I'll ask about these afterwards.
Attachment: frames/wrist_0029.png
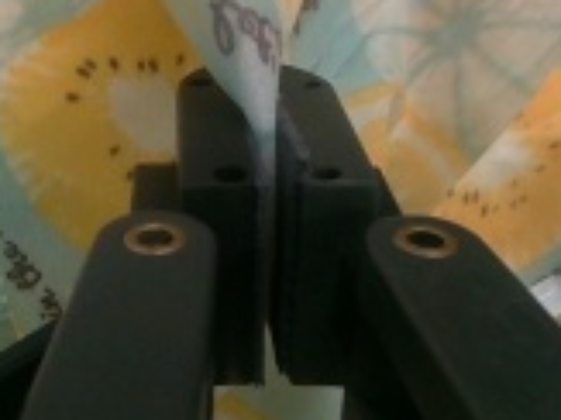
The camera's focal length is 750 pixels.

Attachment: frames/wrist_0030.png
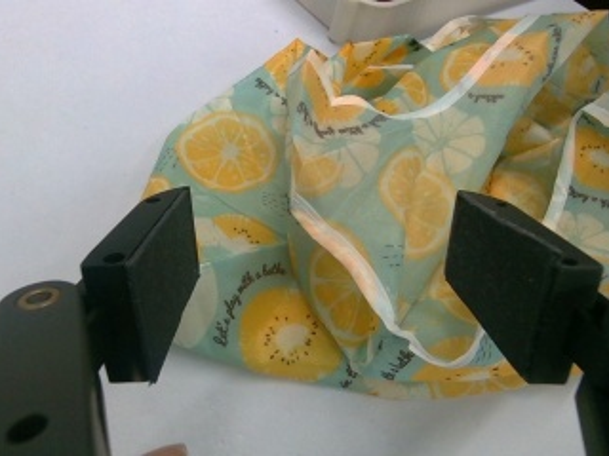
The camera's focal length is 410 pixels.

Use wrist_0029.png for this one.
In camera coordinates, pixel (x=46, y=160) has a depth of 118 millimeters.
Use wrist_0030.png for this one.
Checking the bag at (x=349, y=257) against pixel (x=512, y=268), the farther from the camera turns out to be the bag at (x=349, y=257).
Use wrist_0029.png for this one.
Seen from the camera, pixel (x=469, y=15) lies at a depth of 126 millimeters.
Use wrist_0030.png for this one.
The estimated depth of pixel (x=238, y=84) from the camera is 237 millimeters.
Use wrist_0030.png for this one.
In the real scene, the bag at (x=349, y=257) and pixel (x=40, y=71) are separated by 229 millimeters, point to point.
